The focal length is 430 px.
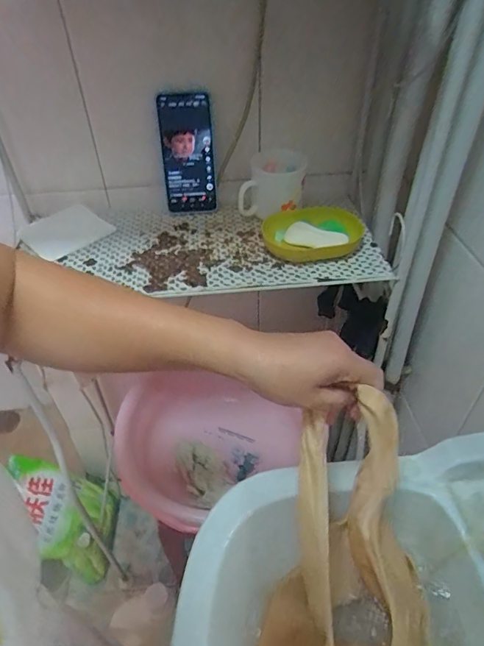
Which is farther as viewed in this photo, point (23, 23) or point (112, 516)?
point (112, 516)

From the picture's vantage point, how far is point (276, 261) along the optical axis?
589 mm

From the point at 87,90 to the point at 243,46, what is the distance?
226mm

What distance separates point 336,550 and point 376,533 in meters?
0.097

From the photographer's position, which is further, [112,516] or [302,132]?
[112,516]

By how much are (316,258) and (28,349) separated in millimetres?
376

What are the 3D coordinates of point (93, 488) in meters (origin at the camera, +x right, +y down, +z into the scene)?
(-0.415, 0.463, 1.210)

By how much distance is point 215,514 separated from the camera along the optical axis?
46.0 centimetres

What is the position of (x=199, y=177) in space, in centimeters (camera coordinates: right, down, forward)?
(-6.4, -22.1, 65.7)

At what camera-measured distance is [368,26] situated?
0.398 m

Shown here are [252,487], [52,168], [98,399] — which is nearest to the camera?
[252,487]

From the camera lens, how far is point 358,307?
715 millimetres

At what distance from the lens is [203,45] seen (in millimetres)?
578

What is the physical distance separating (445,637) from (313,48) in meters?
0.649

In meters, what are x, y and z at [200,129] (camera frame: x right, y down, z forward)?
(-0.060, -0.281, 0.627)

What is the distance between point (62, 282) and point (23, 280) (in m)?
0.028

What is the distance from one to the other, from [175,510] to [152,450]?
20.1cm

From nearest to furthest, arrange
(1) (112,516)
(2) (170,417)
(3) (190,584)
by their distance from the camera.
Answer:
(3) (190,584), (2) (170,417), (1) (112,516)

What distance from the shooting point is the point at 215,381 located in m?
0.925

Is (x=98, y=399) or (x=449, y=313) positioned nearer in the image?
(x=449, y=313)

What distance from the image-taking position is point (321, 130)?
664 millimetres

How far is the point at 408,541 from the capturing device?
0.479 meters

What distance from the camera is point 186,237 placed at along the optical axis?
63.6 cm
